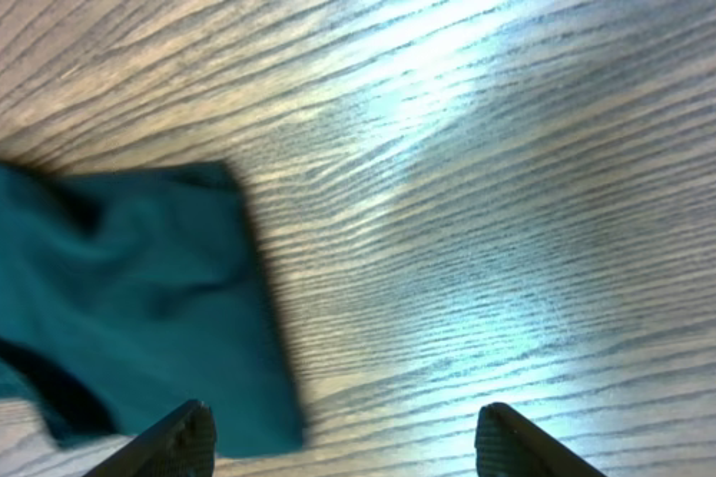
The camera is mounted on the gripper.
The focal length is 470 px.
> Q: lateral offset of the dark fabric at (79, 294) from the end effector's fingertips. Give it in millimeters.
134 left
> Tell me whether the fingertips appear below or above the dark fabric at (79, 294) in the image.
below
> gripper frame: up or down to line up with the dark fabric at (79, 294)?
down
